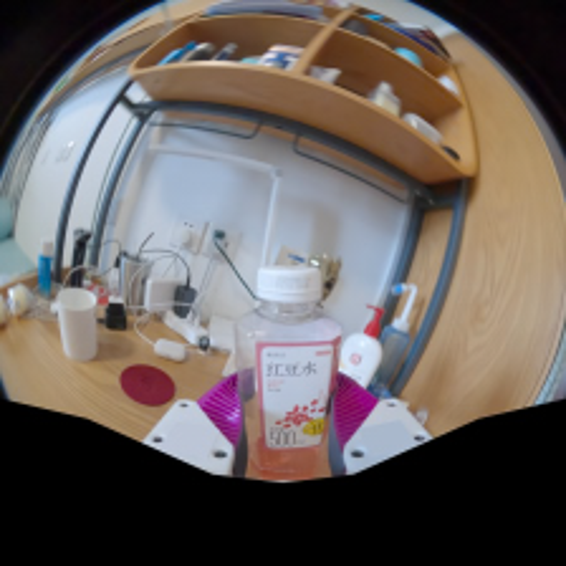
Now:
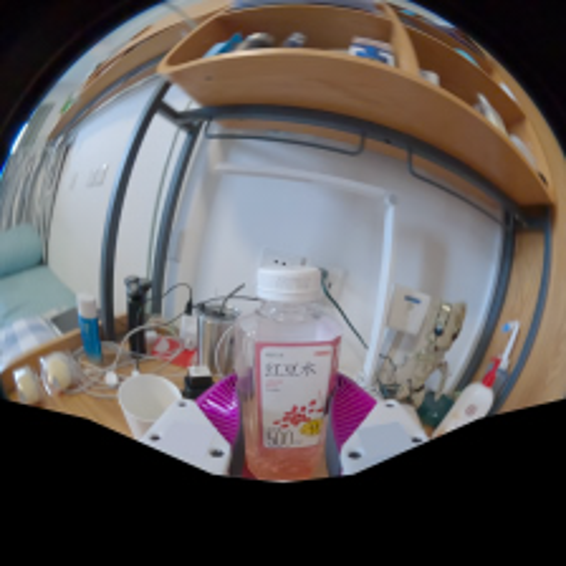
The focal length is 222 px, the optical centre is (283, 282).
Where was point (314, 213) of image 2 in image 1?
[220, 186]
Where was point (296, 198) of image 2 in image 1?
[208, 174]
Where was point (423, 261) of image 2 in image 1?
[312, 229]
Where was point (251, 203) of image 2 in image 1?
[173, 177]
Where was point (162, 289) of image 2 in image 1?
[100, 247]
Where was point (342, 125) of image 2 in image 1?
[245, 116]
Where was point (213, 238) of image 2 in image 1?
[142, 205]
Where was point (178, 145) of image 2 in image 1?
[129, 129]
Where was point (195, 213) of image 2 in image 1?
[132, 185]
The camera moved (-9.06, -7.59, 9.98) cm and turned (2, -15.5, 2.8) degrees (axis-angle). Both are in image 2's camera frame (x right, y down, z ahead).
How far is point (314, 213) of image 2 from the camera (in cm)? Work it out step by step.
In image 1: (220, 186)
Lens distortion: too large to triangulate
Estimated depth ≈ 42.8 cm
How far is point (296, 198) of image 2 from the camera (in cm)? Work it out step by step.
In image 1: (208, 174)
Lens distortion: too large to triangulate
Estimated depth ≈ 42.9 cm
